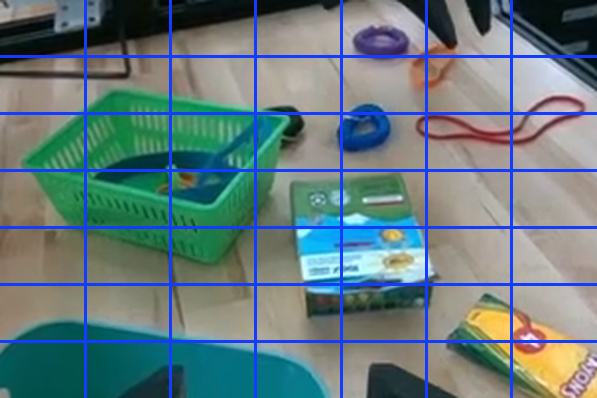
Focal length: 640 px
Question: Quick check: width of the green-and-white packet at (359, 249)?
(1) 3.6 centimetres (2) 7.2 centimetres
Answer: 2

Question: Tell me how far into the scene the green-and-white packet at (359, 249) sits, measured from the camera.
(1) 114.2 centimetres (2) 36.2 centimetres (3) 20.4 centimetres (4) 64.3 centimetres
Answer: 2

